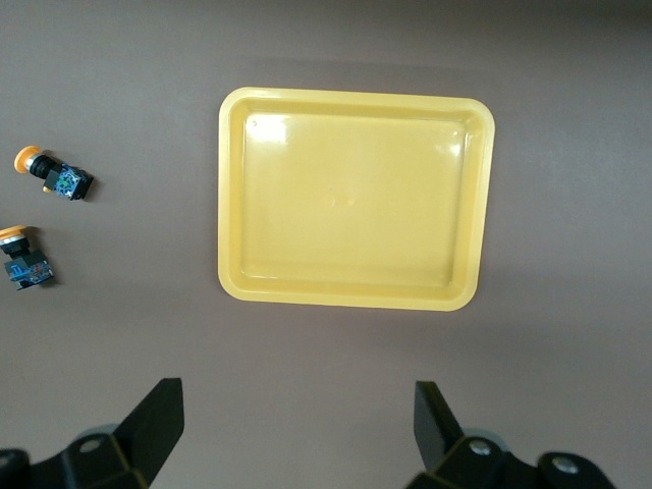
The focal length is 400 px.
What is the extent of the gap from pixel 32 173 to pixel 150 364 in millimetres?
294

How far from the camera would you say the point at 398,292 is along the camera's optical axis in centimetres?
52.5

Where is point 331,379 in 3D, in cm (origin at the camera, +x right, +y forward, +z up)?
(0.4, 55.9, -18.9)

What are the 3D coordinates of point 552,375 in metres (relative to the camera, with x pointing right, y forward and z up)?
(0.317, 0.552, -0.183)

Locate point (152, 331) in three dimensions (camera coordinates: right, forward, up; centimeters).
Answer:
(-24.8, 55.2, -12.0)

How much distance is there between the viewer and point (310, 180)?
51.4cm

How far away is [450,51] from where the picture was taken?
48.3cm

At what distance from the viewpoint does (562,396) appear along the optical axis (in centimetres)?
55.7

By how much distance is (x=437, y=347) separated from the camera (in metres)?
0.549

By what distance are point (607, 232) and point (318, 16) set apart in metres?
0.466

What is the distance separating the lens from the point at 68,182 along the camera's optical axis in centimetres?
49.2

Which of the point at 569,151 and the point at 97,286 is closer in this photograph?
the point at 569,151

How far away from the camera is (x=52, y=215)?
0.528 metres

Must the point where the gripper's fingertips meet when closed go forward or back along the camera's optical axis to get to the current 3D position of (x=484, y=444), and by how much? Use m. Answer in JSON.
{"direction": "back", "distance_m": 0.060}

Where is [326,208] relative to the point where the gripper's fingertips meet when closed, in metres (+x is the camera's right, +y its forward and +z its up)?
(0.008, 0.356, 0.109)

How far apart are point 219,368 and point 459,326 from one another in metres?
0.343

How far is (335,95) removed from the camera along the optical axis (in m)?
0.475

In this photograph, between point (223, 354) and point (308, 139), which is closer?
point (308, 139)

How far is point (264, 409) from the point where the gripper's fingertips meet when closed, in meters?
0.449

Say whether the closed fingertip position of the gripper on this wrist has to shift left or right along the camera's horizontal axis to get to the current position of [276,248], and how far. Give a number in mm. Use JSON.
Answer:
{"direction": "left", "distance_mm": 59}

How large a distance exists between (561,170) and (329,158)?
0.986 ft

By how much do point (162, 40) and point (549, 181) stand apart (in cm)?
52.4

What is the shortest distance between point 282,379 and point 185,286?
7.41 inches

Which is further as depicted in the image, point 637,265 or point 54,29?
point 637,265

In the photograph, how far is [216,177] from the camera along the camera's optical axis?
1.690ft
